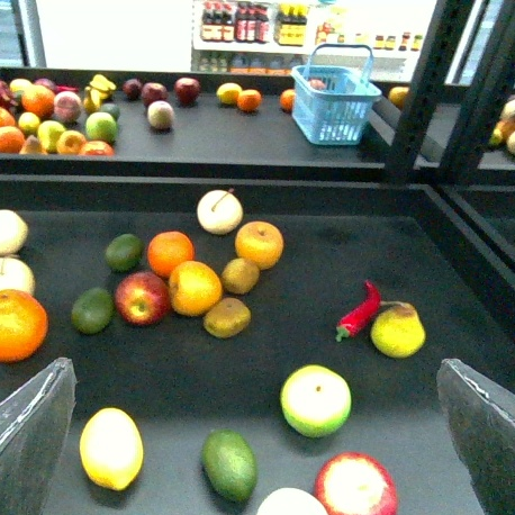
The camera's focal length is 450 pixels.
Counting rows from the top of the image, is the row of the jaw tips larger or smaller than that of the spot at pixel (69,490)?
smaller
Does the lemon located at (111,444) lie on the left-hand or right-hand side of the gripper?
left
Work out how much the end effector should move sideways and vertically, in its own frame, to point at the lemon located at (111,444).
left: 12.0 cm, down: 32.8 cm
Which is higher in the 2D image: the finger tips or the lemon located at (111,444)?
the finger tips
